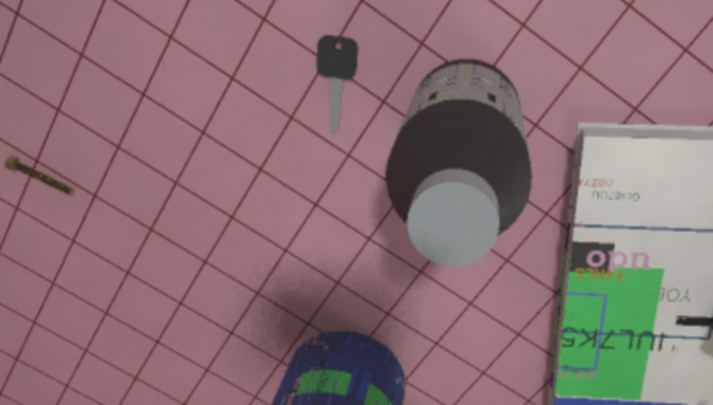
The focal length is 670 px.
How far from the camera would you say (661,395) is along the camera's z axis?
1.177ft

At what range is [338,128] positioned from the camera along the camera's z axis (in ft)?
1.19

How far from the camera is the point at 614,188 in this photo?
1.050 ft

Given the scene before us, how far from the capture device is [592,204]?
1.066ft

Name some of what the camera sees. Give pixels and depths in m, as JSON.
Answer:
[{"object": "book", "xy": [680, 270], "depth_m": 0.329}, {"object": "bolt", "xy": [37, 176], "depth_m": 0.398}, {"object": "key", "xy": [337, 69], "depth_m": 0.346}, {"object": "bottle", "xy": [459, 162], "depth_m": 0.230}]

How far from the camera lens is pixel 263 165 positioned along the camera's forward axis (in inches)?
14.84

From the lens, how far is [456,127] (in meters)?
0.24
